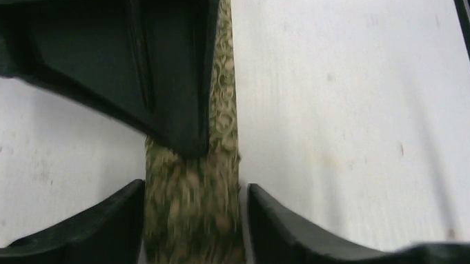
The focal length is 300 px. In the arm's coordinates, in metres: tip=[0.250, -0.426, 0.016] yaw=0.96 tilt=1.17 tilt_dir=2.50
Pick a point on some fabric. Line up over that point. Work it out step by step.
Fabric: pixel (192, 234)
Going straight down, the gripper lands at: (195, 188)
Offset right in the picture ≈ -0.002 m
Offset up in the picture ≈ -0.022 m
Picture right, in the arm's axes = (cos(yaw), sin(yaw)) = (cos(0.96), sin(0.96)) = (0.574, 0.819)
Picture up, in the arm's axes = (-sin(yaw), cos(yaw)) = (-0.819, 0.574)
Move = offset right × picture right + offset up × picture up = -0.002 × (0.574, 0.819) + (-0.022) × (-0.819, 0.574) = (0.017, -0.014) m
Goal = tip + move = (0.250, -0.426) + (0.017, -0.014) = (0.267, -0.440) m
Distance to move = √(0.017² + (-0.014)²) = 0.022 m
Lined up before the move (within 0.02 m)? 0.022 ≥ 0.02, so no
